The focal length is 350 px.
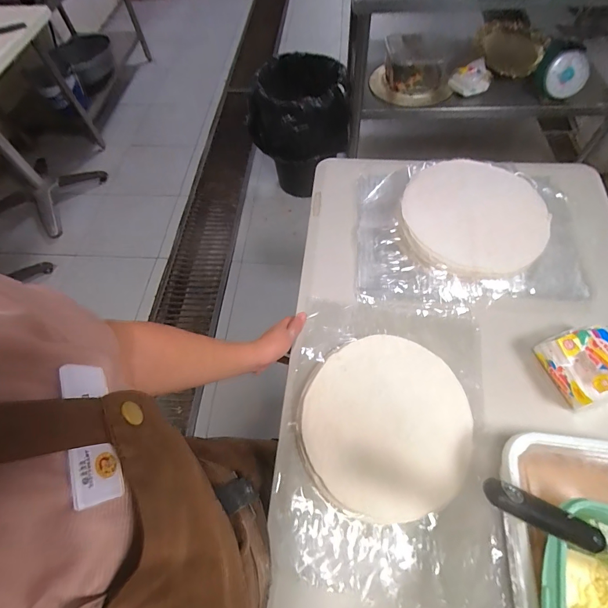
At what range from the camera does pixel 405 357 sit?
0.562m

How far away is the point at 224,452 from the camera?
1.713 feet

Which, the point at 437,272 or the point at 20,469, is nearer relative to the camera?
the point at 20,469

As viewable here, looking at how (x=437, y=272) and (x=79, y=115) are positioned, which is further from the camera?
(x=79, y=115)

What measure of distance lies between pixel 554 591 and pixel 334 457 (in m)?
0.258

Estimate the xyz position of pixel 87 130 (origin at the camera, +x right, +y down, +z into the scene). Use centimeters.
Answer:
(-142.9, -114.6, 231.0)

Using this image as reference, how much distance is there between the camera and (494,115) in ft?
4.214

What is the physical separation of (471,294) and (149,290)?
154.8 cm

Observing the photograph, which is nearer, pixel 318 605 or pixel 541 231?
pixel 318 605

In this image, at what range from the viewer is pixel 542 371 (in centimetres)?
56.6

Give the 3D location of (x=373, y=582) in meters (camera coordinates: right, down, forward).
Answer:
(0.087, 0.348, 0.437)

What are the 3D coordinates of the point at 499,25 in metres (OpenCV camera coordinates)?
(0.867, -1.231, 1.551)

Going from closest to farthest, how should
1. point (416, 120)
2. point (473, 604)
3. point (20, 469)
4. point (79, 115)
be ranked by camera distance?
point (20, 469), point (473, 604), point (416, 120), point (79, 115)

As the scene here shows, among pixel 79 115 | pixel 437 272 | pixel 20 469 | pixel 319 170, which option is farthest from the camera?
pixel 79 115

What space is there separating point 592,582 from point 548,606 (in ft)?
0.215

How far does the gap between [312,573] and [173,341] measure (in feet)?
1.124

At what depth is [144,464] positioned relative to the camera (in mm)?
191

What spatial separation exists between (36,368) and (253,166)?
1.743 meters

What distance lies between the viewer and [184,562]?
0.196 m

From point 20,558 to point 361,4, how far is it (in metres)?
1.353

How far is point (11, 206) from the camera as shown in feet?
6.902

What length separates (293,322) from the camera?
1.961ft

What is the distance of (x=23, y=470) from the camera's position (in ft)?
0.517
